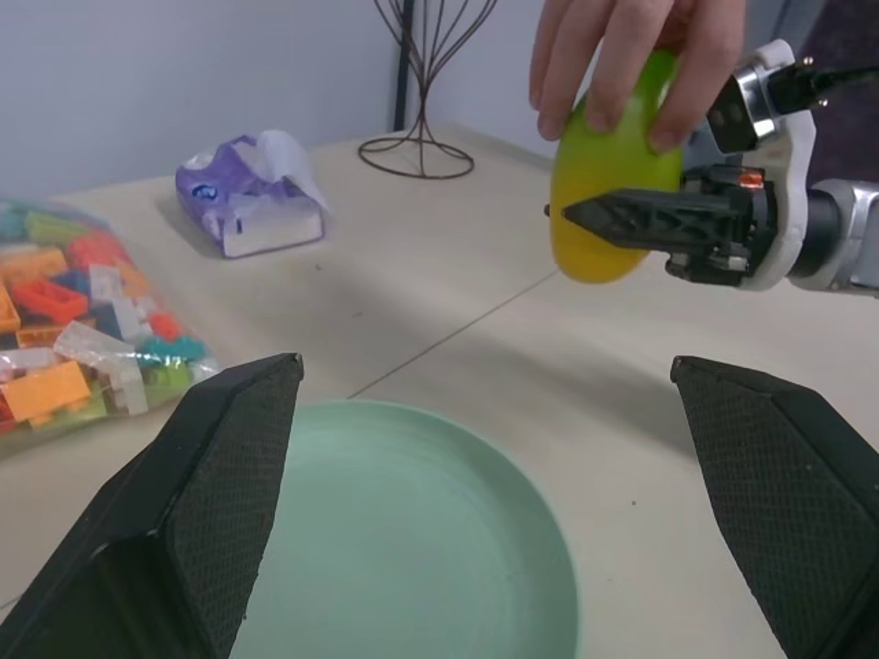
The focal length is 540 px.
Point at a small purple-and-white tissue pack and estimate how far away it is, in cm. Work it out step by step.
Location: (247, 207)
Endpoints: (196, 222), (310, 174)
Size in pixels = sqrt((310 - 196)^2 + (222 - 174)^2) = 124 px
Actual size ≈ 10.4 cm
Depth = focal length * actual size / size in pixels = 540 * 10.4 / 124 = 45.3 cm
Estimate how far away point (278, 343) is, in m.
0.36
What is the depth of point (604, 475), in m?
0.29
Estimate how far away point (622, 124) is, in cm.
23.7
